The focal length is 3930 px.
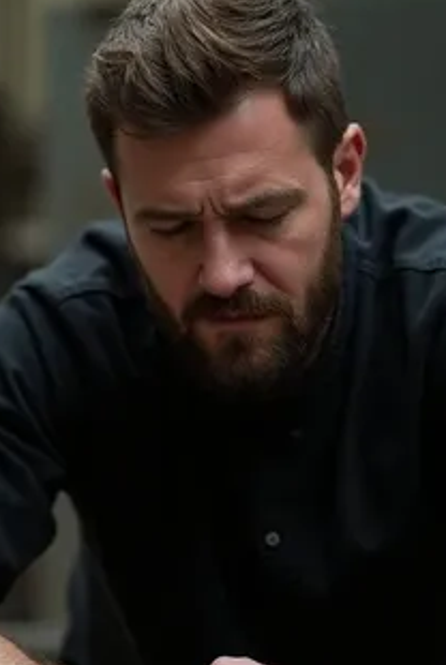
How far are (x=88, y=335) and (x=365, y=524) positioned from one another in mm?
274

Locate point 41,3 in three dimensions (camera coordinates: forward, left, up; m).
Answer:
(12.45, 0.57, 1.04)

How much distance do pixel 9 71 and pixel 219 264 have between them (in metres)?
9.60

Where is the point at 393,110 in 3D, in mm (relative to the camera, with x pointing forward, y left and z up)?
(7198, -312, 405)

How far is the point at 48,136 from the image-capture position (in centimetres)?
810

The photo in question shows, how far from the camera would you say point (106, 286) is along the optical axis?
326 centimetres

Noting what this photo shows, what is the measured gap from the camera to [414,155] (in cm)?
718

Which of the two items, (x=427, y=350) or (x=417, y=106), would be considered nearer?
(x=427, y=350)

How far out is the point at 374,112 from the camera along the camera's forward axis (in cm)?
721

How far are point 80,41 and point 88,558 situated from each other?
4647 millimetres

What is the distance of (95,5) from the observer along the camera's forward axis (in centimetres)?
801

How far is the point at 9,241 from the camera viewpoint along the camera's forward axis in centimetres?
1187

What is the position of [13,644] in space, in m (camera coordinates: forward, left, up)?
(2.99, 0.16, -0.24)

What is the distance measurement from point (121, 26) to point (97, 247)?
312 mm

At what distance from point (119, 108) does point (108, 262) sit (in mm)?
334

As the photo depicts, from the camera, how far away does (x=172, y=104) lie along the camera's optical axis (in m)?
2.94

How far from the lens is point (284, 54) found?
300 centimetres

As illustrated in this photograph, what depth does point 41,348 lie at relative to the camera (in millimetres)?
3210

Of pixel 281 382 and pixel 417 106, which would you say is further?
pixel 417 106

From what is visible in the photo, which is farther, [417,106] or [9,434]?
[417,106]

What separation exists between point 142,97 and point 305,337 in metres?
0.25
